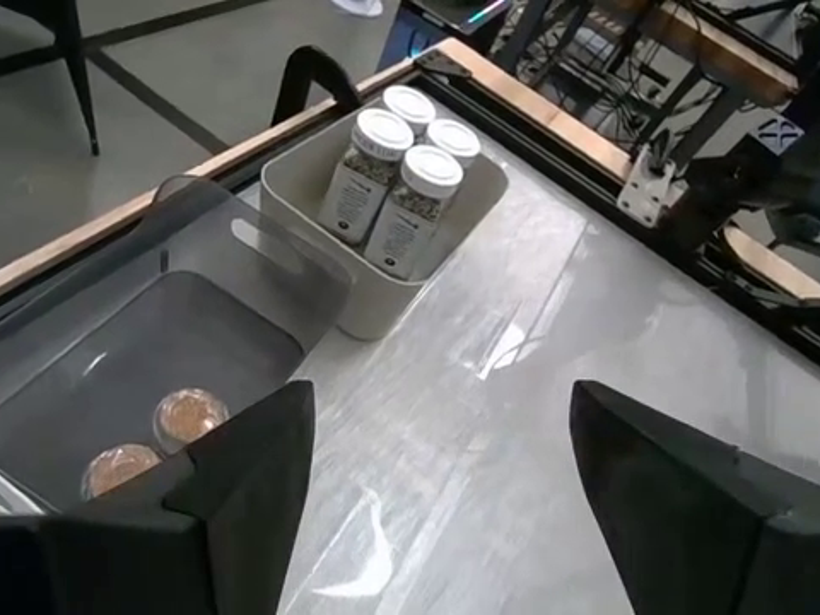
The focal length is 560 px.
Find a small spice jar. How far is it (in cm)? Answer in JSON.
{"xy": [381, 139], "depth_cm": 39.8}
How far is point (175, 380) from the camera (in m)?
0.353
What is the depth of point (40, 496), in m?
0.288
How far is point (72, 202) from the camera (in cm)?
142.8
